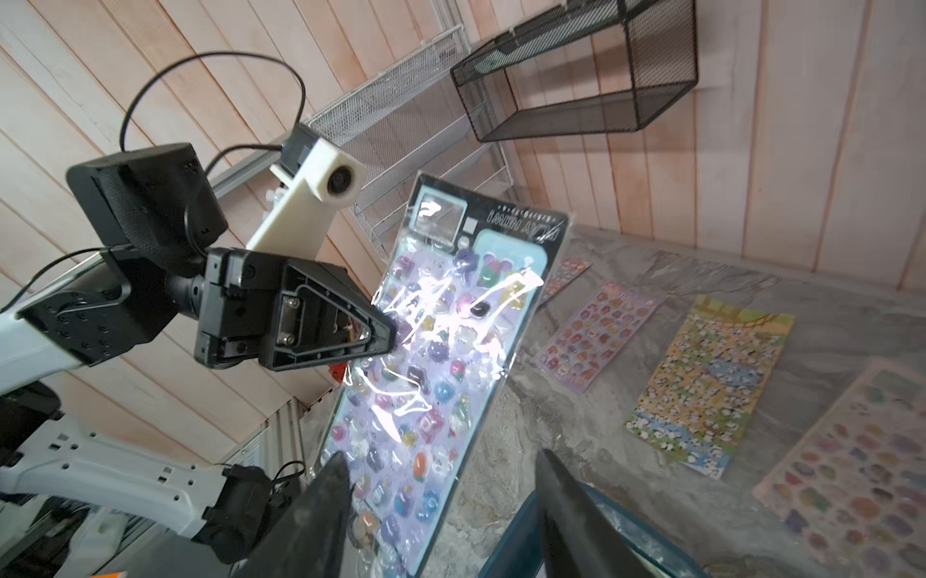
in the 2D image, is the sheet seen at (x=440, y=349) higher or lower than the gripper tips The sheet seen at (x=440, y=349) is higher in the 2D image.
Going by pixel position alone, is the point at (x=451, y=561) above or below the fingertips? The point at (x=451, y=561) appears below the fingertips in the frame.
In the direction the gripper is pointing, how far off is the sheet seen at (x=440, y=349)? Estimated 80 millimetres.
